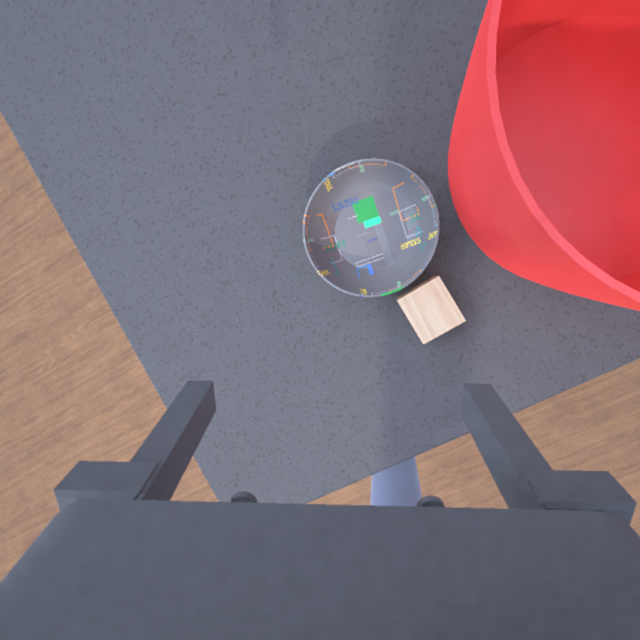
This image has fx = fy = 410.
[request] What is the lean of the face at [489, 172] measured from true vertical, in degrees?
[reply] 2°
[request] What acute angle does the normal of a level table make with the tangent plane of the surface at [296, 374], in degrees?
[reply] 90°
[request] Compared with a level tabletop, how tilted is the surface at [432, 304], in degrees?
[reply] 0°
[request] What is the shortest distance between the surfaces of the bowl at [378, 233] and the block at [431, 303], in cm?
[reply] 0.6 cm
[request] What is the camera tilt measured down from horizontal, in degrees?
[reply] 79°
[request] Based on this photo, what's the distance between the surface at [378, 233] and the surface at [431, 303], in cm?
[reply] 6.0 cm
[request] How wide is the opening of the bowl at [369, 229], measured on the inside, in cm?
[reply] 8.3 cm
